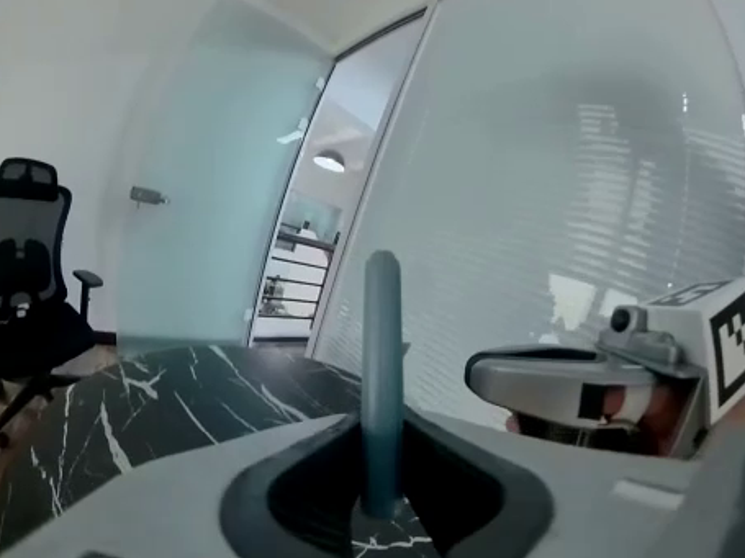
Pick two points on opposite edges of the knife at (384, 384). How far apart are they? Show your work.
Physical size ≈ 1.7 cm
Endpoints: (362, 384), (403, 385)
Size in the image = √((403 − 362)² + (385 − 384)²) = 41 px
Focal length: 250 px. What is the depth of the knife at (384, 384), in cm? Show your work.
Depth = focal length × physical size / size in the image = 250 × 1.7 / 41 = 10.4 cm
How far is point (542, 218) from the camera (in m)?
0.495
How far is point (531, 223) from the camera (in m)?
0.513
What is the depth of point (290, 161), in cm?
153.8
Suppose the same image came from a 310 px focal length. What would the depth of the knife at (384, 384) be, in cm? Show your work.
Depth = focal length × physical size / size in the image = 310 × 1.7 / 41 = 12.9 cm
